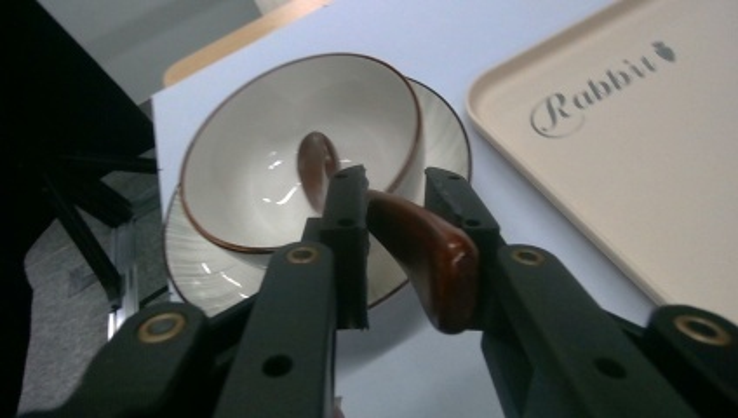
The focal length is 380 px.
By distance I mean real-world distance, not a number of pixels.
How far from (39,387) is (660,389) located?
4.697 feet

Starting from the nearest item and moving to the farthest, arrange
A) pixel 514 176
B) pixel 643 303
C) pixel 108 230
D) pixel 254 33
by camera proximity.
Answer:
pixel 643 303, pixel 514 176, pixel 254 33, pixel 108 230

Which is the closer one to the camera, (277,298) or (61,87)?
(277,298)

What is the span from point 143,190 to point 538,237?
1.522m

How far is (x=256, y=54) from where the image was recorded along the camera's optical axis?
374mm

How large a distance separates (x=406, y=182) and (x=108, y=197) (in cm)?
141.7

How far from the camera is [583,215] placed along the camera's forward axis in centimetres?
18.5

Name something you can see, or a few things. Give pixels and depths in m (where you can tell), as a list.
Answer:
- white bowl (253,157): 0.211 m
- tray (627,157): 0.197 m
- brown wooden spoon (430,249)
- matching saucer (446,138): 0.210 m

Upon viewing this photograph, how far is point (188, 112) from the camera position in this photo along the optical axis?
0.347 meters

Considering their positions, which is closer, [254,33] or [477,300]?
[477,300]

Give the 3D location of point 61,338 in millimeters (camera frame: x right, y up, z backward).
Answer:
(-904, -381, -1102)

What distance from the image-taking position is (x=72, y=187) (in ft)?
3.770

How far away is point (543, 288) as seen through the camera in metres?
0.066

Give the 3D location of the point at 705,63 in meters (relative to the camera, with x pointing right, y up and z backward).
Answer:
(0.194, 0.084, -0.217)

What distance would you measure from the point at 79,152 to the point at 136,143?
0.155 m

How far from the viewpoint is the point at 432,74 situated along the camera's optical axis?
282mm

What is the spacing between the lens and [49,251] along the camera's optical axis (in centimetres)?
133.8

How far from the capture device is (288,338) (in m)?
0.056
